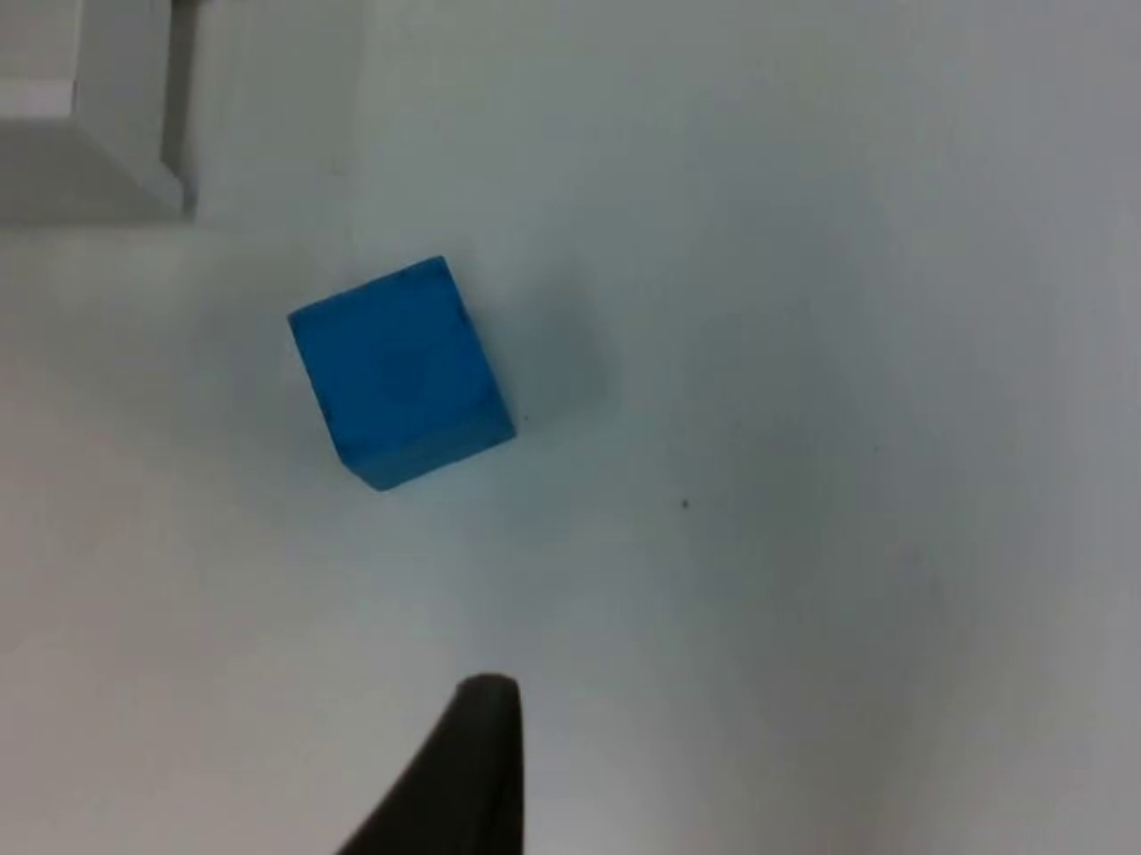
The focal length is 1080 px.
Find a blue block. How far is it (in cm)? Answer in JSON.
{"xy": [402, 371], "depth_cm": 31.2}
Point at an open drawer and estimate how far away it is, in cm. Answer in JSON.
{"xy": [127, 89], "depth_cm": 34.9}
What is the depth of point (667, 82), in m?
0.386
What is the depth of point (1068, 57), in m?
0.381
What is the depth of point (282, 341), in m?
0.371
